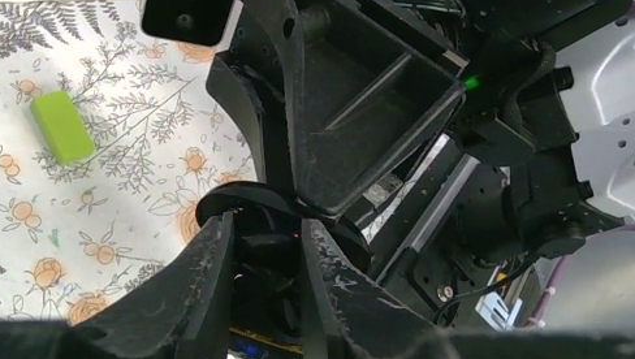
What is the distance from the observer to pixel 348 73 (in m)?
0.207

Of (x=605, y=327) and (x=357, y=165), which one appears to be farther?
(x=605, y=327)

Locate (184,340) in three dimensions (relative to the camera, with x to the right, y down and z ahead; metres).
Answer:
(-0.018, 0.022, 0.075)

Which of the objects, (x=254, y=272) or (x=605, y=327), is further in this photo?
(x=605, y=327)

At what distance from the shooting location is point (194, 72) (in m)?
0.469

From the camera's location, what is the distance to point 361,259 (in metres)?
0.167

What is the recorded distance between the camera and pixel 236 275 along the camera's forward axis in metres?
0.146

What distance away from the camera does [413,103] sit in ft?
0.672

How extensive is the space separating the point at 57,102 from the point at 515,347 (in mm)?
400

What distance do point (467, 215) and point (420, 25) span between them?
1.144ft

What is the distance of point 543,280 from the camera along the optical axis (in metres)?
0.606

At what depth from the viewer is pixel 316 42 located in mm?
211

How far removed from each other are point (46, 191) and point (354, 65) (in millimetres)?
254

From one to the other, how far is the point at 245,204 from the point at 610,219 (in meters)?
0.372

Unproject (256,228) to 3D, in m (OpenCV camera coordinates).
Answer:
(-0.017, 0.013, 0.155)

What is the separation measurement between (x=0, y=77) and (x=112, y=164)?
99 mm

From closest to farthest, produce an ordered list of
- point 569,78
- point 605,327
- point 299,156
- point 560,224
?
point 299,156 → point 569,78 → point 560,224 → point 605,327

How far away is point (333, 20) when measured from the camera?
8.43 inches

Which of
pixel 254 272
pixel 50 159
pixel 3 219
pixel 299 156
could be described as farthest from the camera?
pixel 50 159

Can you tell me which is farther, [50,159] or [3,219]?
[50,159]

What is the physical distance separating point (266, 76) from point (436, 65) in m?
0.077

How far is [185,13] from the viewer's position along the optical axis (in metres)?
0.264

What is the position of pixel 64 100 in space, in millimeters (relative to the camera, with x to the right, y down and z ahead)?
(-180, -56, 382)
